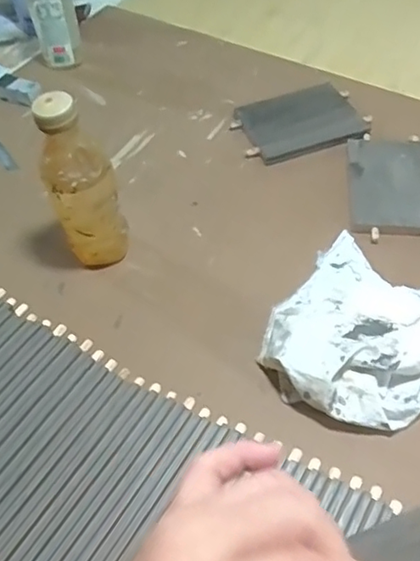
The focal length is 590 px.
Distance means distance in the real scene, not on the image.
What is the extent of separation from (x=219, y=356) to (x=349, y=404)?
5.49 inches

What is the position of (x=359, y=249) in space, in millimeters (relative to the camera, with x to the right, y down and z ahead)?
(172, -35, 678)

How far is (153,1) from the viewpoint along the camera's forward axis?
41.81 inches

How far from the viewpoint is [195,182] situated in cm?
76.0

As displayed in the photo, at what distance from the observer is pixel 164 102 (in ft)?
2.856

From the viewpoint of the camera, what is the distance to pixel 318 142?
78.3 cm

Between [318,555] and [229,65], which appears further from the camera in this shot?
[229,65]

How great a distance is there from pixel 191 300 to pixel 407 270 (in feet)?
0.826

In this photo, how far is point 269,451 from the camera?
266 mm

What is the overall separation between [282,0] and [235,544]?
103.9 cm

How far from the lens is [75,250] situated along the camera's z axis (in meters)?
0.666

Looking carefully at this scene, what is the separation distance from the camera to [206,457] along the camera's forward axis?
25.8 cm

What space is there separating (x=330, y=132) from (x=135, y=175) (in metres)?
0.268

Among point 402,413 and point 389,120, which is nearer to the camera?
point 402,413

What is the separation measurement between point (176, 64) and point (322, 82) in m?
0.237

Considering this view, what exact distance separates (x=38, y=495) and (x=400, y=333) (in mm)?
352

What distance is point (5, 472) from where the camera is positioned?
42.5cm

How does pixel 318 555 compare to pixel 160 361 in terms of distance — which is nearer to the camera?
pixel 318 555

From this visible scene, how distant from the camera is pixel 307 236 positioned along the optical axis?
2.262 ft

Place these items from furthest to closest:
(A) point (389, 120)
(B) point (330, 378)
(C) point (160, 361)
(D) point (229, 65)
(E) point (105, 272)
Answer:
1. (D) point (229, 65)
2. (A) point (389, 120)
3. (E) point (105, 272)
4. (C) point (160, 361)
5. (B) point (330, 378)

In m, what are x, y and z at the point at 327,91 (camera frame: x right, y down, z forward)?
(0.170, -0.275, 0.849)

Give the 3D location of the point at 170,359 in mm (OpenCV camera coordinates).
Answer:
(-41, 80, 599)

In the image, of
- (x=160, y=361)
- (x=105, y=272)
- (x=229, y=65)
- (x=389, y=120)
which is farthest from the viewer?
(x=229, y=65)
